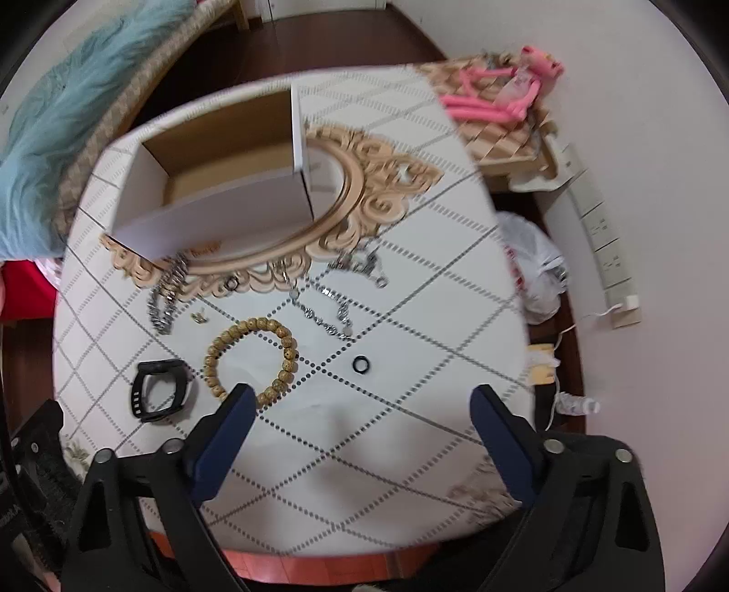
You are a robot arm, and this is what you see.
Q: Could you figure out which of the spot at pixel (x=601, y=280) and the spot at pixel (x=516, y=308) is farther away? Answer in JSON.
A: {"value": "spot at pixel (x=601, y=280)"}
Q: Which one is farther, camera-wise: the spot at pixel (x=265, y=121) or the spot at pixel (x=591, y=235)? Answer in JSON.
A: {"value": "spot at pixel (x=591, y=235)"}
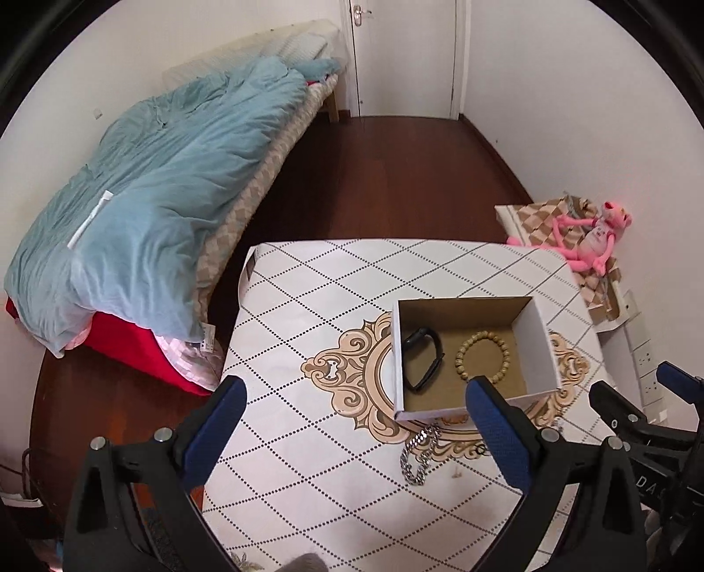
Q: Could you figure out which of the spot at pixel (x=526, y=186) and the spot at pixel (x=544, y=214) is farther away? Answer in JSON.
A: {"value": "spot at pixel (x=526, y=186)"}
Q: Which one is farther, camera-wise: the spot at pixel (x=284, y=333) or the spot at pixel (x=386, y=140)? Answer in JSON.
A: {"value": "spot at pixel (x=386, y=140)"}
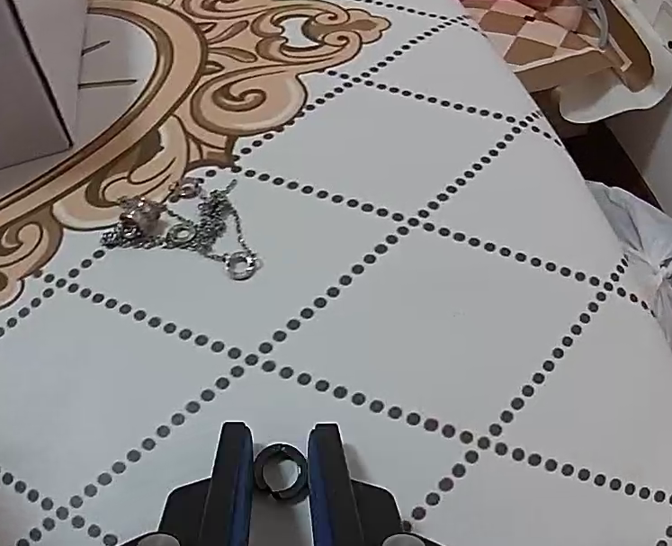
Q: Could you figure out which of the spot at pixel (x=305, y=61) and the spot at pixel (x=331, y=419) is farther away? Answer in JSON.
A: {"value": "spot at pixel (x=305, y=61)"}
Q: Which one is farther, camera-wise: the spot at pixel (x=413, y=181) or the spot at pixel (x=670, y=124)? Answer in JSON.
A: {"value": "spot at pixel (x=670, y=124)"}
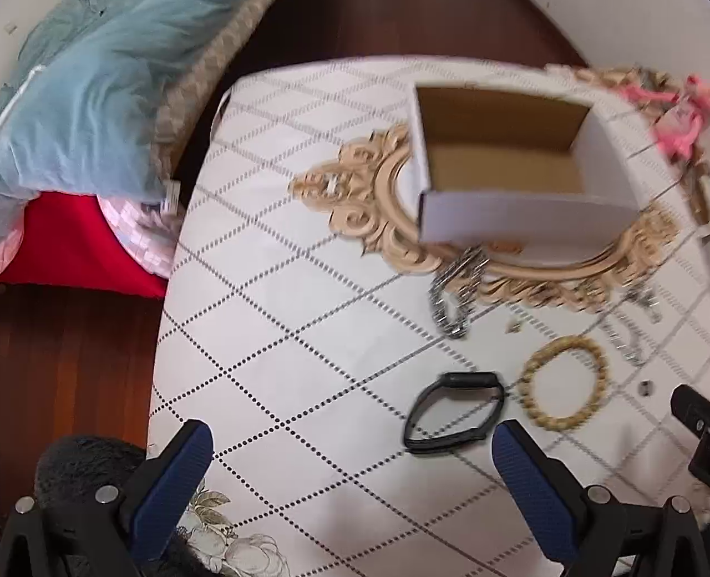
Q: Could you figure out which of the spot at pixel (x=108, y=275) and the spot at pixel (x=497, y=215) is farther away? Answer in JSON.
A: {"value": "spot at pixel (x=108, y=275)"}
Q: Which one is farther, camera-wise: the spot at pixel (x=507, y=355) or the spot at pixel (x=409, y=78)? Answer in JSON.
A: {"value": "spot at pixel (x=409, y=78)"}
